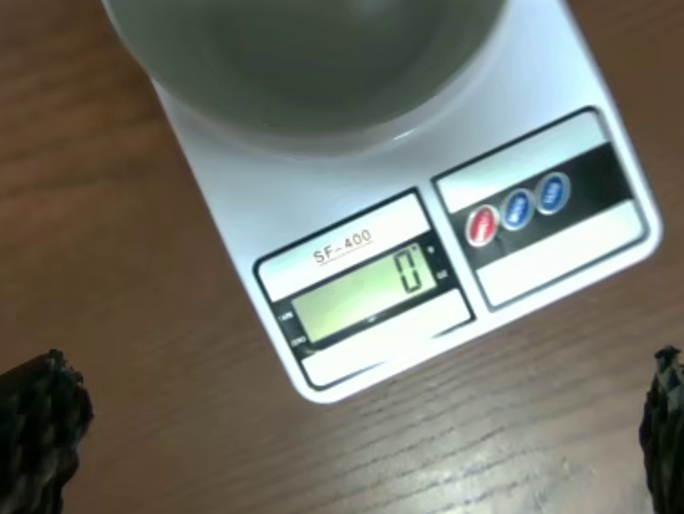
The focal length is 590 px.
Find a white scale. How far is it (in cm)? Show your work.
Pixel: (406, 243)
Edge pixels: (230, 254), (607, 89)
Apparent size = sqrt((607 - 230)^2 + (254 - 89)^2) = 412 px
Physical size: about 15.2 cm
Depth = focal length * physical size / apparent size = 590 * 15.2 / 412 = 21.8 cm
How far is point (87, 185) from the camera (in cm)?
24.1
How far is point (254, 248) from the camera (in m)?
0.217
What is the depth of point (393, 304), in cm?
22.0
